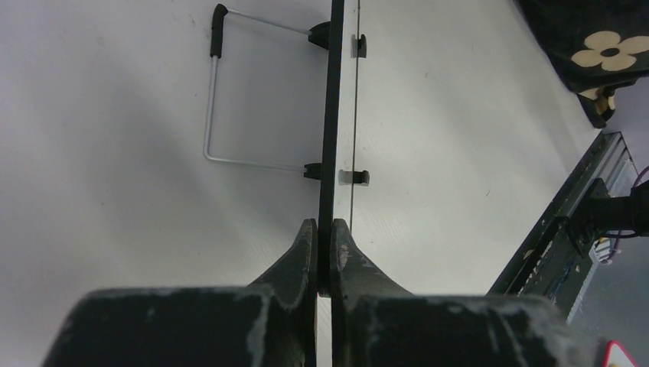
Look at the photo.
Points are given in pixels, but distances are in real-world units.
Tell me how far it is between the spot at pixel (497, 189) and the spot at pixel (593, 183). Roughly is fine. A straight line from the spot at pixel (497, 189) to the spot at pixel (593, 183) would be 0.32 metres long.
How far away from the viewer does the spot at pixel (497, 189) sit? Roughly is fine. Seen from the camera, the spot at pixel (497, 189) lies at a depth of 0.51 metres.
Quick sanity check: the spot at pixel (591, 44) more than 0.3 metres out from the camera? yes
